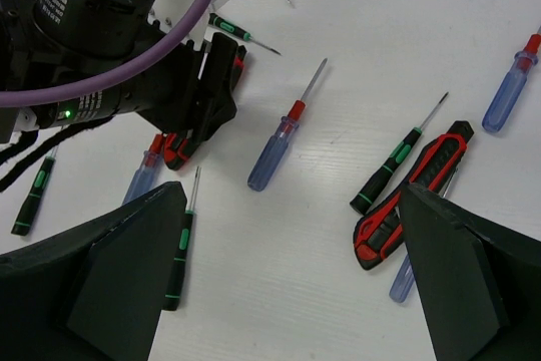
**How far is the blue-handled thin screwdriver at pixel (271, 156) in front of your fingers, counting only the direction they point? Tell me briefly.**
Still 163 mm.

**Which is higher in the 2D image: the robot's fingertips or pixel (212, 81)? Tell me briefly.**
In the 2D image, pixel (212, 81) appears higher than the robot's fingertips.

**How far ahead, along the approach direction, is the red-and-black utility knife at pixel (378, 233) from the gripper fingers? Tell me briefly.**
Close to 79 mm.

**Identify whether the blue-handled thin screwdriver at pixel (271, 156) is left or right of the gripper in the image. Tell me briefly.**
The blue-handled thin screwdriver at pixel (271, 156)? left.

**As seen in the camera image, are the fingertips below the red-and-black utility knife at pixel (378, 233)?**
No.

